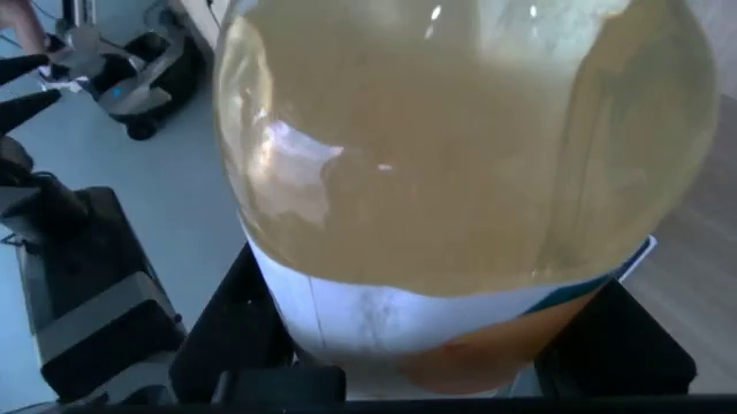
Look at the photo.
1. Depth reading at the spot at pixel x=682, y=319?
17.7 inches
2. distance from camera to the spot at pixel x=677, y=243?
19.5 inches
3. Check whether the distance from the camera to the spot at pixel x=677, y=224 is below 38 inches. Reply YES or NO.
YES
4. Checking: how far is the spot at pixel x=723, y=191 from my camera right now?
20.3 inches
